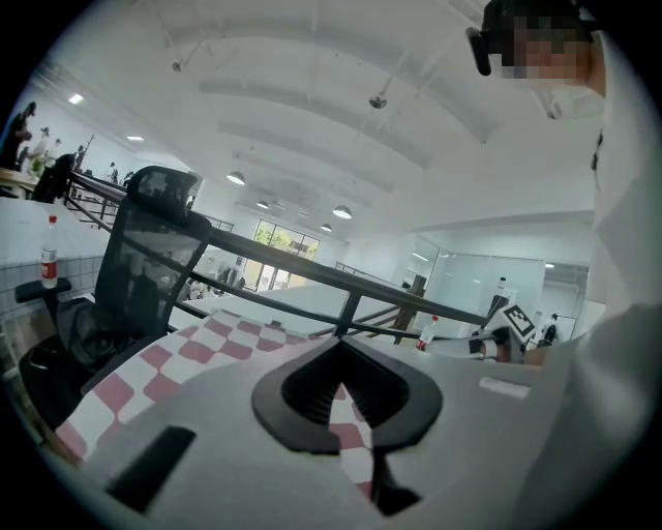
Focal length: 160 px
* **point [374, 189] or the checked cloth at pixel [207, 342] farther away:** point [374, 189]
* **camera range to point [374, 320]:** 8.2 feet
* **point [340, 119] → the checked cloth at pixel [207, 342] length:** 12.6 feet
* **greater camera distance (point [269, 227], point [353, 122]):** point [269, 227]
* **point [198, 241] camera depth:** 1.5 feet
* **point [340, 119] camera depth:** 8.2 feet
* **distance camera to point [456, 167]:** 7.1 feet
